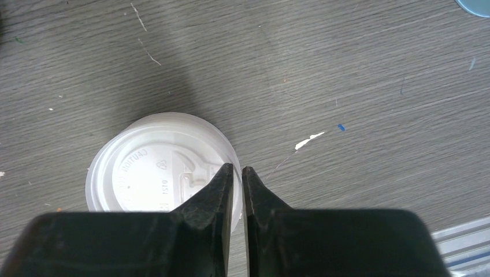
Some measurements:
the white lid near (162, 160) left-right relation to gripper - Left.
